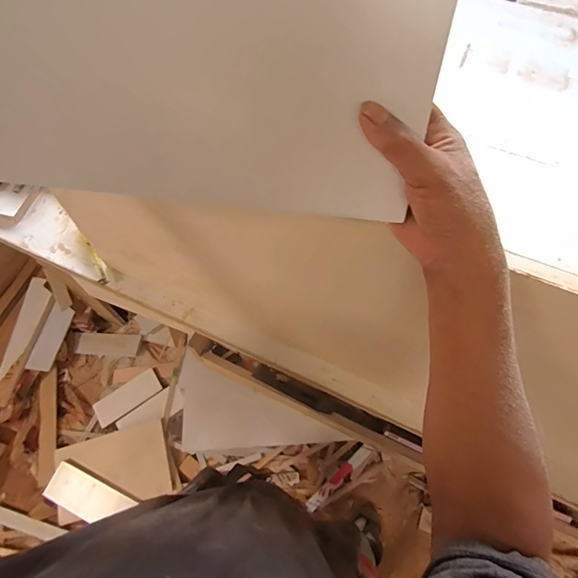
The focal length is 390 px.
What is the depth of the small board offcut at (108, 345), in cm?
143.0
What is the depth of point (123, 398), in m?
1.334
